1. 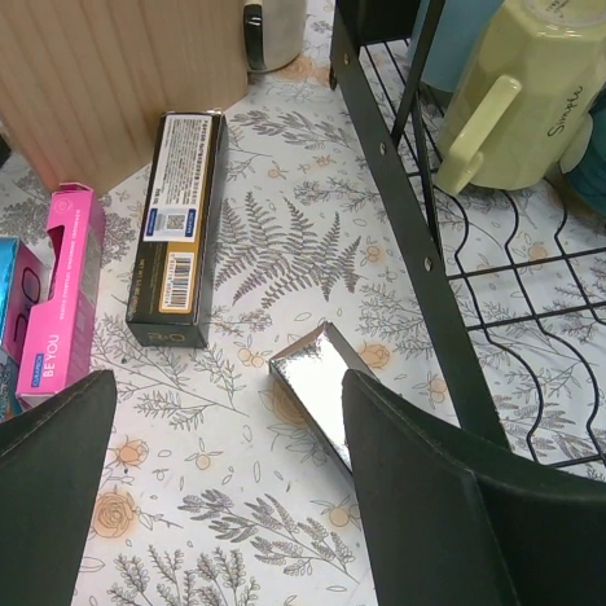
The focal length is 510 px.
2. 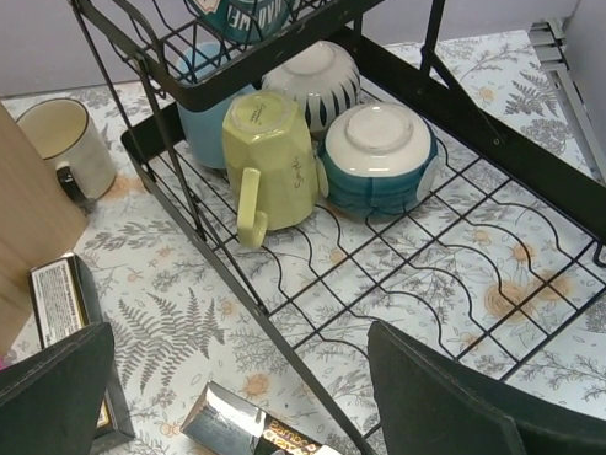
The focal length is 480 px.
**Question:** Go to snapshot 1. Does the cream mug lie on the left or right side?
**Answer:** right

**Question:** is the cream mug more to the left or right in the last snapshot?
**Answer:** left

